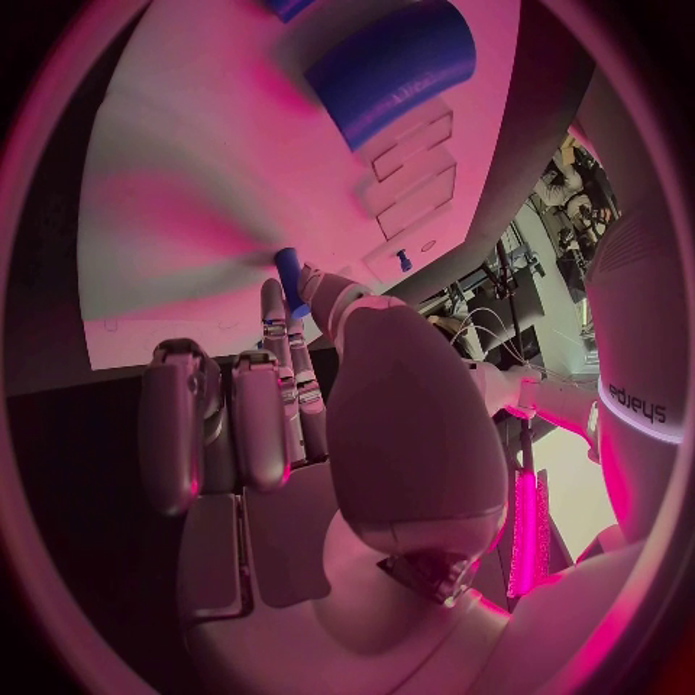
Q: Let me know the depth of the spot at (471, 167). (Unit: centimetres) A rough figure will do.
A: 12 cm or so.
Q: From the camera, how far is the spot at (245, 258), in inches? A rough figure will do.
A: Depth: 5 in.
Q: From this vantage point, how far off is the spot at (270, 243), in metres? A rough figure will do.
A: Approximately 0.13 m.
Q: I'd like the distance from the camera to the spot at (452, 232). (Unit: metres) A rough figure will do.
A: 0.23 m or so.
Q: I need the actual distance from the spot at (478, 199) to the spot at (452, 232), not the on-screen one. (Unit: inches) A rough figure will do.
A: About 2 in, straight-line.
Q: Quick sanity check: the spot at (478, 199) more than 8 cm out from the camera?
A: yes
